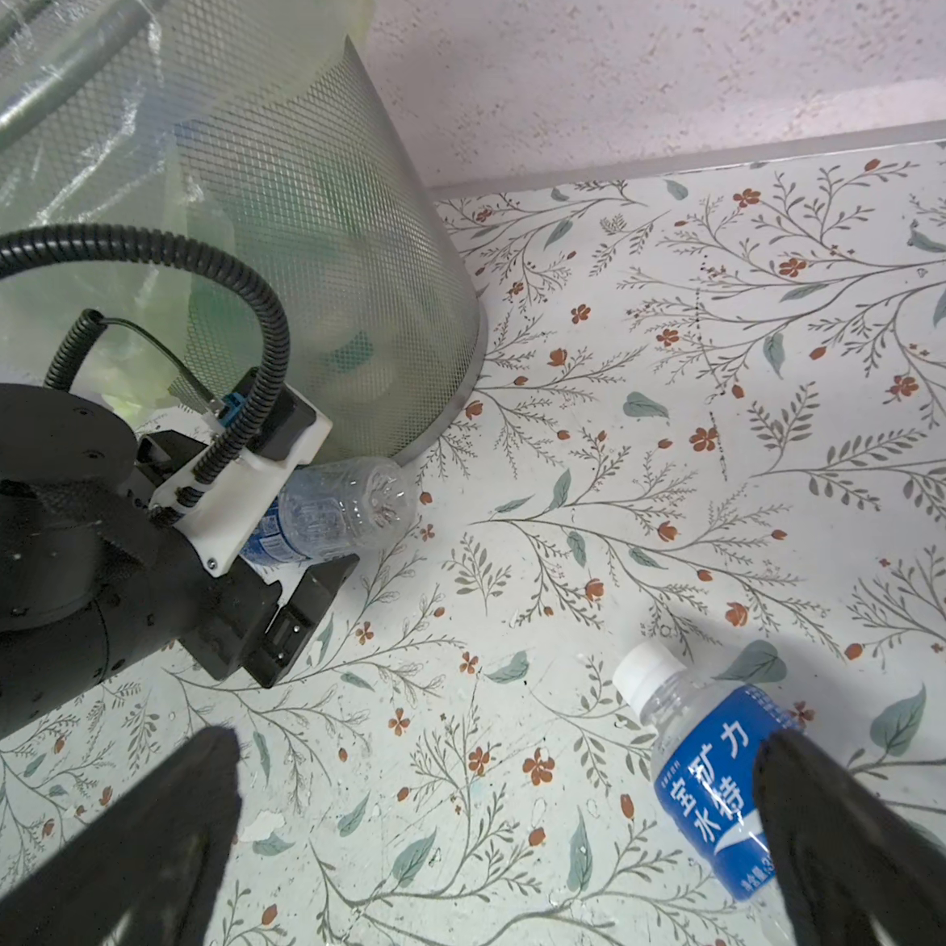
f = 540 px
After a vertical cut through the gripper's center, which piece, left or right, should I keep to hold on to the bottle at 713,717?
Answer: right
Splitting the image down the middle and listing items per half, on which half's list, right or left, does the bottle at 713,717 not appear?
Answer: left
